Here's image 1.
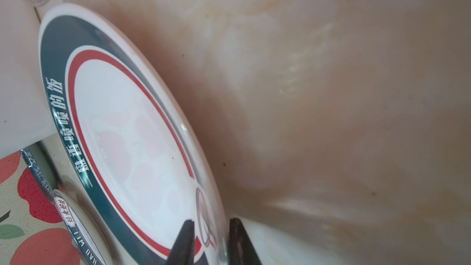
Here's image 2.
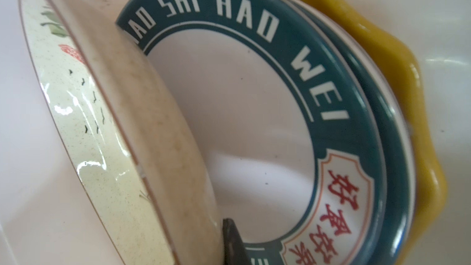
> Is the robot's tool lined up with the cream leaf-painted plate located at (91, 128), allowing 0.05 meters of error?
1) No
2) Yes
1
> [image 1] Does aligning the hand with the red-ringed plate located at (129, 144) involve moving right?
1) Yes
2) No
2
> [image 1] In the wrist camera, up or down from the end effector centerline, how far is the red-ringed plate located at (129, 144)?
Up by 0.009 meters
